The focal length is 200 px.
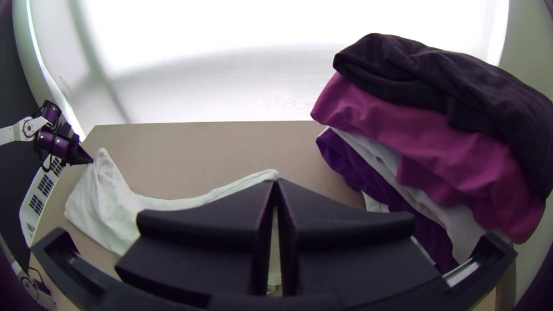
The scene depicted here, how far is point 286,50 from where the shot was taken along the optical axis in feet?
1.373

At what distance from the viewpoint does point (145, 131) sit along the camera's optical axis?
0.483 meters

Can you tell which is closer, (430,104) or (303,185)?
(430,104)

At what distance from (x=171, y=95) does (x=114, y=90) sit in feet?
0.916

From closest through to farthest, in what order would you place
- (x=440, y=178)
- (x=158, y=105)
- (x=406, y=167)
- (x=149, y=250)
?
(x=149, y=250), (x=440, y=178), (x=406, y=167), (x=158, y=105)

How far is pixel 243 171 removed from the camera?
1.156 feet

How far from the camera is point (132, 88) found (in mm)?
525

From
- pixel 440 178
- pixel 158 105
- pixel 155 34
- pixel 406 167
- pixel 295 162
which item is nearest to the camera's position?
pixel 440 178

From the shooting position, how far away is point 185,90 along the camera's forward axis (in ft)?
1.695

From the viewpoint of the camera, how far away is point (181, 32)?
0.399 metres

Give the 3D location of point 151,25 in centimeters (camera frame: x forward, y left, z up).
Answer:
(37.8, 32.2, 27.6)

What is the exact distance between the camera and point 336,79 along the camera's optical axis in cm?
23.3

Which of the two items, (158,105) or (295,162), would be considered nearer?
(295,162)

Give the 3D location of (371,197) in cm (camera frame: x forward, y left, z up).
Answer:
(23.9, -12.9, -9.0)

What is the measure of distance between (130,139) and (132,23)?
332 mm

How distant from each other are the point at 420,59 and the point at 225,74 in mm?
430

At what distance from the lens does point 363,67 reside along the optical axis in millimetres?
197

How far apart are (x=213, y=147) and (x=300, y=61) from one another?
27.4 centimetres

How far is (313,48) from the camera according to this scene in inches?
16.11

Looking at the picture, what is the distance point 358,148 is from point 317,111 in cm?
6.9

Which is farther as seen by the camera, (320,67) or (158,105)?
(158,105)

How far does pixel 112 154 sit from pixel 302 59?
58.5cm

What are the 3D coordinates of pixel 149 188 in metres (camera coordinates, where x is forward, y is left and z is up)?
(0.336, 0.264, -0.116)
